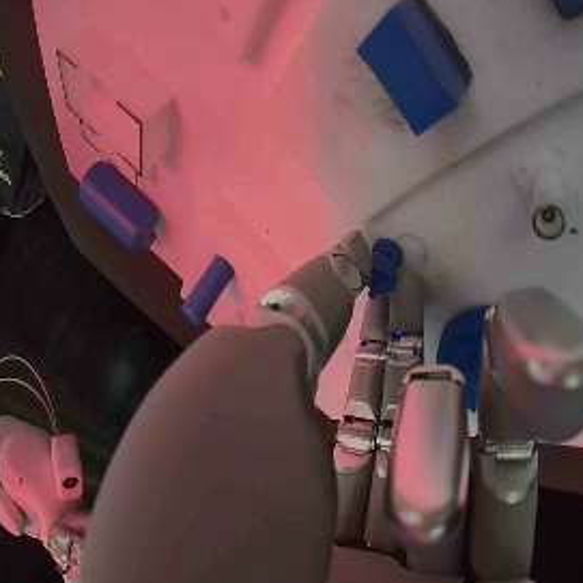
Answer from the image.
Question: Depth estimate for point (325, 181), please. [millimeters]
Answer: 109 millimeters

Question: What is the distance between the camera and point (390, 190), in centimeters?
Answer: 9.6 centimeters

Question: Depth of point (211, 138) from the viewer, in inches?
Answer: 5.4 inches

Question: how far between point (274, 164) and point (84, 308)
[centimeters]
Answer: 137.4 centimeters

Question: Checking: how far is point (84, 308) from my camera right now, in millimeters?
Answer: 1149 millimeters

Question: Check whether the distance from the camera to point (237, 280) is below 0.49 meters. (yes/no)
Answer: Yes

